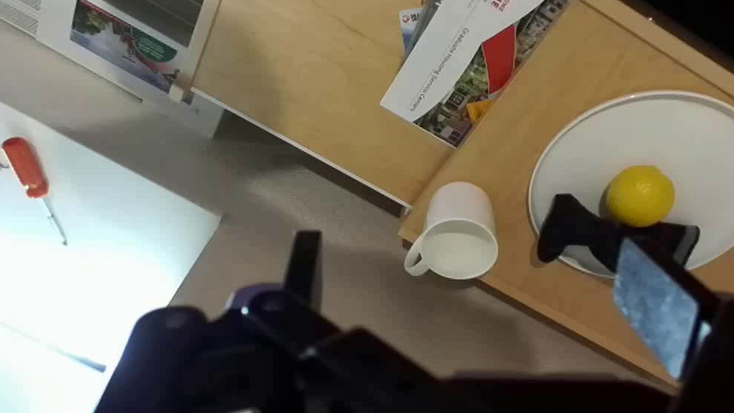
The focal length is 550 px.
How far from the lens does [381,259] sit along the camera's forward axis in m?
0.924

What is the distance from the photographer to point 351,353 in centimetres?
9.2

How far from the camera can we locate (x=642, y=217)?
2.149 ft

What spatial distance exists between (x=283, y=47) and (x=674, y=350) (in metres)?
0.636

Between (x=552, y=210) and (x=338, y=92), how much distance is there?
1.034ft

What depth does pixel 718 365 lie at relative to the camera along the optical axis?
0.302 ft

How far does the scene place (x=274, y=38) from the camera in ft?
2.265

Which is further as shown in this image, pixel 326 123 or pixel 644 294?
pixel 326 123

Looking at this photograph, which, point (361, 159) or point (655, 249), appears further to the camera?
point (361, 159)

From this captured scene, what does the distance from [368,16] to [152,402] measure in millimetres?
617

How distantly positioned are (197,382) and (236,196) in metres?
0.790

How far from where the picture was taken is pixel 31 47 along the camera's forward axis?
87.8 centimetres

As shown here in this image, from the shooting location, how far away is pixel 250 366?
11.4 cm

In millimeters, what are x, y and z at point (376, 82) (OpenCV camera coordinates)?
(12, -158, 691)

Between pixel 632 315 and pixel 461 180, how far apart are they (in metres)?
0.563

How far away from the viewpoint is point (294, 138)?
76.5 centimetres

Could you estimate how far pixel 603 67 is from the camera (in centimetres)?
60.6

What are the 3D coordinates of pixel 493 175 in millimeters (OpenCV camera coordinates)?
(163, -40, 700)

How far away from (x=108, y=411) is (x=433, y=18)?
2.003 ft

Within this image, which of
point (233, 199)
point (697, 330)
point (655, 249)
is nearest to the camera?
point (697, 330)

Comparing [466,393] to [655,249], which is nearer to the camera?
[466,393]

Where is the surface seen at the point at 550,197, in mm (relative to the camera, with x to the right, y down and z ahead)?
(239, -12, 705)

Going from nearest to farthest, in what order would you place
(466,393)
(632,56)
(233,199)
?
1. (466,393)
2. (632,56)
3. (233,199)
